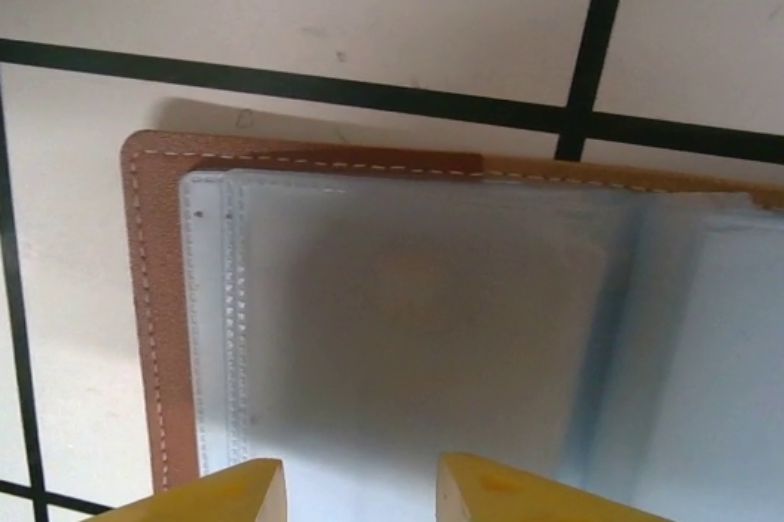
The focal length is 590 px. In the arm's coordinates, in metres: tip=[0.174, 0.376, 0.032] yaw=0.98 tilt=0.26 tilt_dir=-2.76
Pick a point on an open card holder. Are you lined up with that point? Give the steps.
Open card holder: at (467, 296)
Going straight down, the gripper lands at: (381, 424)
Gap right in the picture ≈ 0.015 m
Gap up in the picture ≈ 0.027 m
Picture right, in the arm's axes = (cos(yaw), sin(yaw)) = (cos(0.98), sin(0.98)) = (0.557, 0.830)
Picture up, in the arm's axes = (-sin(yaw), cos(yaw)) = (-0.830, 0.557)
Move = gap right × picture right + gap up × picture up = 0.015 × (0.557, 0.830) + 0.027 × (-0.830, 0.557) = (-0.014, 0.027) m
New position = tip + move = (0.174, 0.376) + (-0.014, 0.027) = (0.160, 0.403) m
Distance to move = √((-0.014)² + 0.027²) = 0.030 m
Lined up (within 0.02 m)? 0.030 ≥ 0.02, so no
